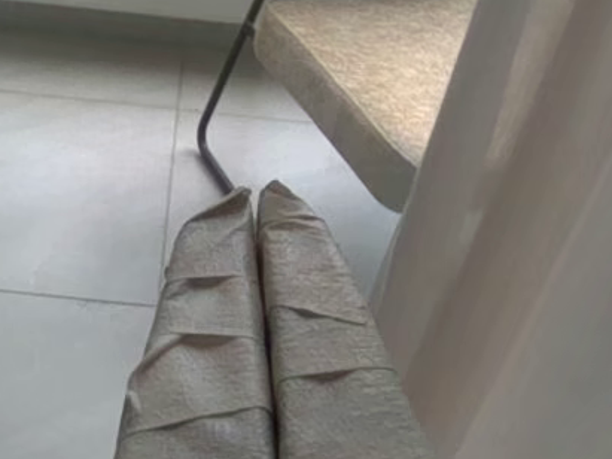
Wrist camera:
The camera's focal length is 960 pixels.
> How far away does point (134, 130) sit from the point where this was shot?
1.92 metres
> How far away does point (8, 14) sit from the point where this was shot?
2.14 metres
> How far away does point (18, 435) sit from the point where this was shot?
1.36 metres
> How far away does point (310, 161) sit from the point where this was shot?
1.95 metres
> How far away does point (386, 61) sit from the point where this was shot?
1.55 metres
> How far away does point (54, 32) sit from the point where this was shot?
2.13 metres
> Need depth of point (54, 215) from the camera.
1.71 metres
